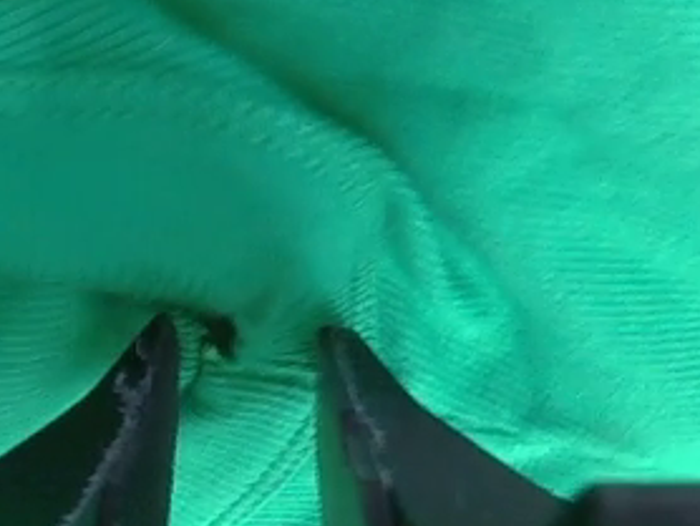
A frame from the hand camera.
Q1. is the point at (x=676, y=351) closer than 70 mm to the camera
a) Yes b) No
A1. b

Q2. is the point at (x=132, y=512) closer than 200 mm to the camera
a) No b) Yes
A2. b

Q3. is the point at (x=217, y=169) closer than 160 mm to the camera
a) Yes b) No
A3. a

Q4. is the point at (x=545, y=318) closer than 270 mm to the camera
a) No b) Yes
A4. b

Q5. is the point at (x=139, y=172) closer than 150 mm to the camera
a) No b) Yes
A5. b

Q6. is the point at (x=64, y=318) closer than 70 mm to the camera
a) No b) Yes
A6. a

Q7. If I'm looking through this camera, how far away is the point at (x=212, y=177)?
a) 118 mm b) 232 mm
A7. a

